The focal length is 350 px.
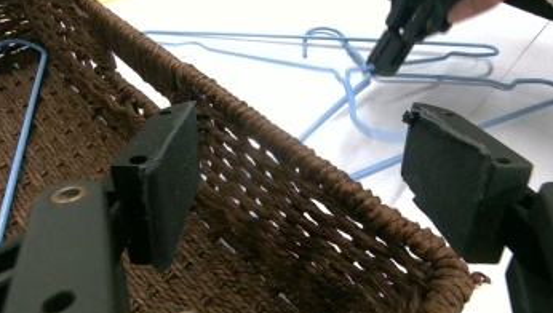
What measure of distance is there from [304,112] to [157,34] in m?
0.19

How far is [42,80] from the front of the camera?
306mm

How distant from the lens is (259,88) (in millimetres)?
335

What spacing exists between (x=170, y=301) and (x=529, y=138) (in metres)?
0.34

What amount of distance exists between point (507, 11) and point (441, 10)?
32.6 cm

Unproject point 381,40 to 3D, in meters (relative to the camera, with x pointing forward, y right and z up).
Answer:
(0.310, 0.094, 0.104)

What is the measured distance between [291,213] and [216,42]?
27.4 centimetres

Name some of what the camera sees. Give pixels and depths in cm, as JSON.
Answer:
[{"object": "basket", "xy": [15, 126], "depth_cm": 27.2}]

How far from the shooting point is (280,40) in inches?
15.29

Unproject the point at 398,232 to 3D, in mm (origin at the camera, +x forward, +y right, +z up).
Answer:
(116, 41, -26)

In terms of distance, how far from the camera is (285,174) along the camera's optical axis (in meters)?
0.15

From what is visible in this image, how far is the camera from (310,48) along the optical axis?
0.39 meters

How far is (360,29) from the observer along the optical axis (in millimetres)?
421

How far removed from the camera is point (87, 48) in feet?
0.78

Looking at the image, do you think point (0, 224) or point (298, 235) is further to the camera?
point (0, 224)

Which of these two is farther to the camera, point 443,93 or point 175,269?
point 443,93

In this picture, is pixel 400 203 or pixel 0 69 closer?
pixel 400 203

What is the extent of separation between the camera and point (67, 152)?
0.856ft
